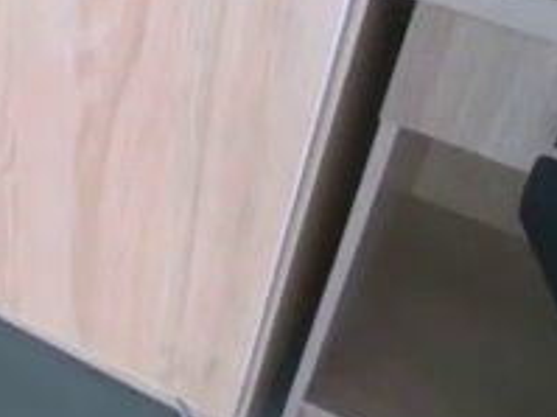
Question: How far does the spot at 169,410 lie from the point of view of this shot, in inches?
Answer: 45

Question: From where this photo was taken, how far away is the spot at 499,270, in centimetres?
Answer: 123

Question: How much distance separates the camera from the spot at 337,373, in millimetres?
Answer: 1089

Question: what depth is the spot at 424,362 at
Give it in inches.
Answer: 44

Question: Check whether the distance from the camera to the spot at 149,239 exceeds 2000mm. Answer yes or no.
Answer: no

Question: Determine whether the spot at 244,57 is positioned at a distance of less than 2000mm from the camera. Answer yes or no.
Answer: yes

